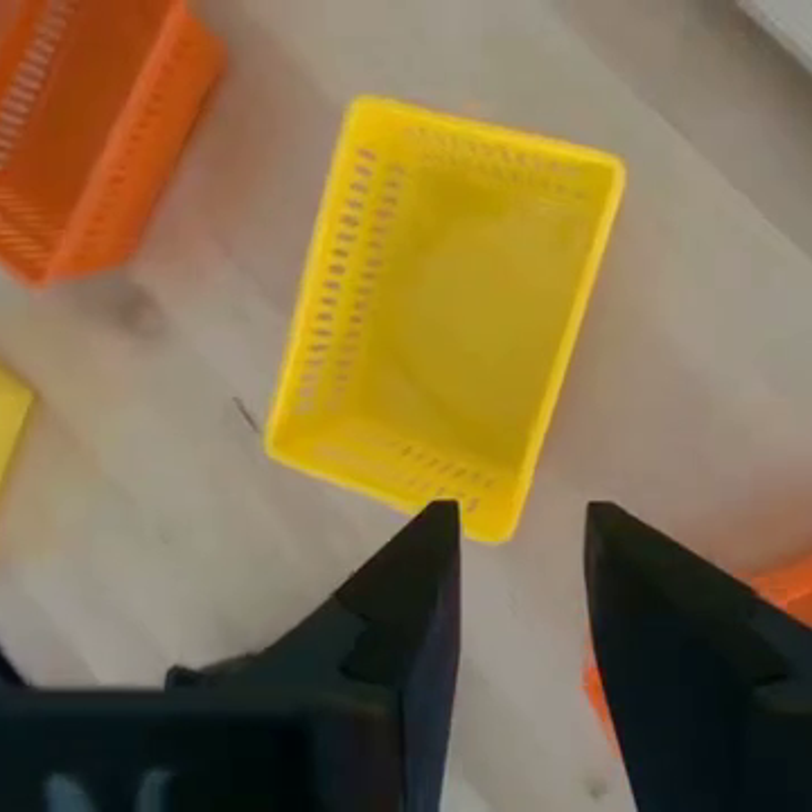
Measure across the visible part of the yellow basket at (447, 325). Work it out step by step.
True size ≈ 15.4 cm
Edge pixels: (382, 498), (492, 124)
Size in the image = sqrt((492 - 382)^2 + (498 - 124)^2) = 390 px
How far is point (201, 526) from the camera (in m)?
0.40
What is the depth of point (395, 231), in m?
0.33
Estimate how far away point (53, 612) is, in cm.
43.9
